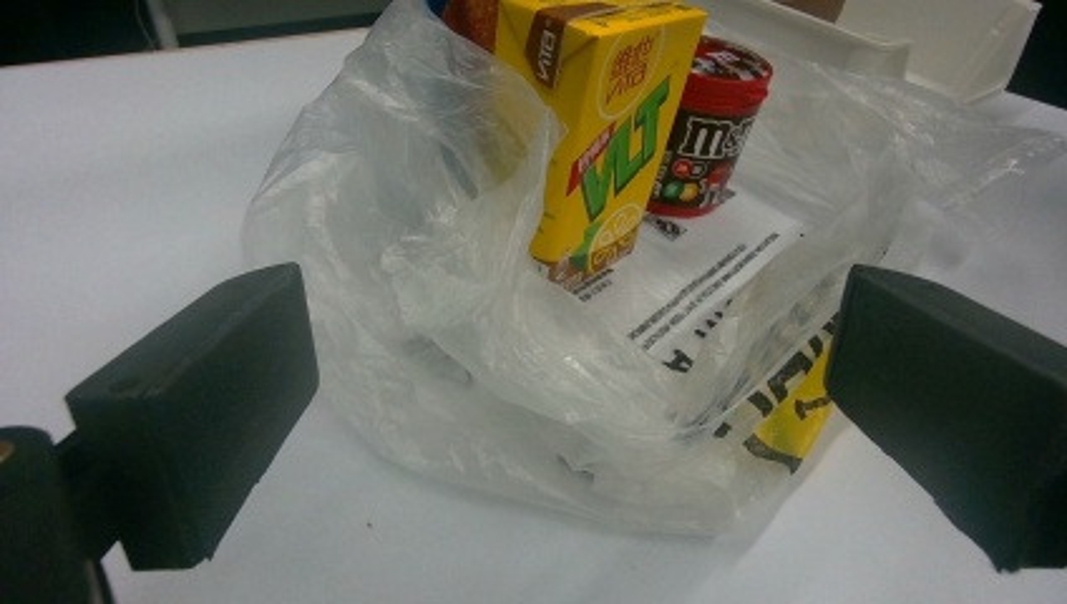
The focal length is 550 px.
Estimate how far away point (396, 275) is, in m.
0.135
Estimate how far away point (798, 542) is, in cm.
16.5
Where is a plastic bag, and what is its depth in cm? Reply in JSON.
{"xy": [491, 381], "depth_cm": 13.7}
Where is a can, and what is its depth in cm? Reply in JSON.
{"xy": [728, 81], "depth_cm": 23.9}
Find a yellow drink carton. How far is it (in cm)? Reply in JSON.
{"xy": [602, 54], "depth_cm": 16.1}
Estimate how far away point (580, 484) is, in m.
0.166
